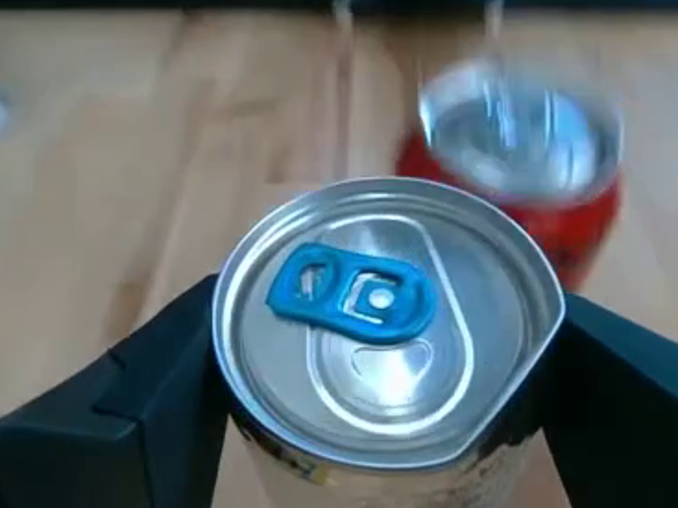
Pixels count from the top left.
So in this shot, is the slim can @ (388,307) right or left of the red-sided can @ (516,141)?
left

to bring the red-sided can @ (516,141) to the slim can @ (388,307), closer to camera or farther from camera?
closer

Which way does the red-sided can @ (516,141) have to go in the picture to reach the slim can @ (388,307)? Up or down?
down

